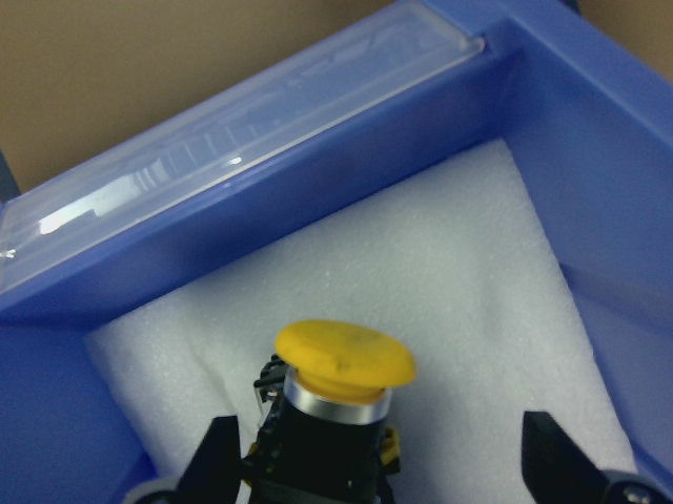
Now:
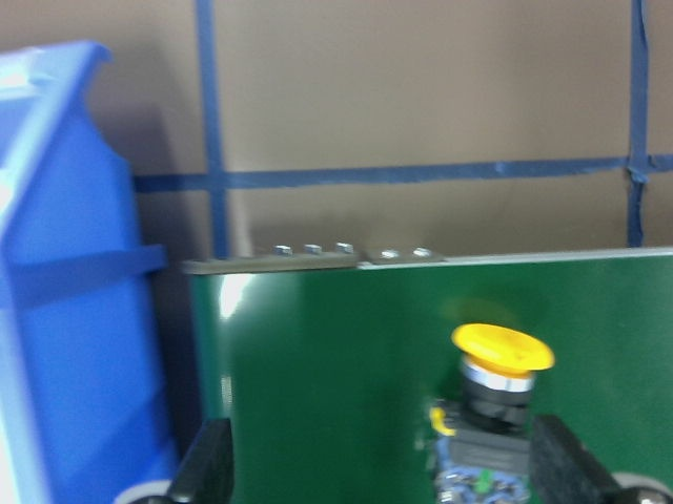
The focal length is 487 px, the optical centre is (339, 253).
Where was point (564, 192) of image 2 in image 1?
out of view
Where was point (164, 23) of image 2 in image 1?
out of view
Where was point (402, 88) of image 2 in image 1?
out of view
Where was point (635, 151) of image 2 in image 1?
out of view
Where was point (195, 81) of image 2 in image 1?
out of view
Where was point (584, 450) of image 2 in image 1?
on the gripper
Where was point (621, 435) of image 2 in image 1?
out of view
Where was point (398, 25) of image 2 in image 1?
out of view
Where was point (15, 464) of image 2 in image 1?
out of view
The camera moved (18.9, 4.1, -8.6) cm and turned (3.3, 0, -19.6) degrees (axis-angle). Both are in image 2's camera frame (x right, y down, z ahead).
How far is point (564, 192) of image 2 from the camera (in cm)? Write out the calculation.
In image 1: out of view, so can't triangulate
Depth by eye: about 28.3 cm
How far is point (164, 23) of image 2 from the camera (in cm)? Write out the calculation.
In image 1: out of view, so can't triangulate
Depth by eye: about 28.0 cm
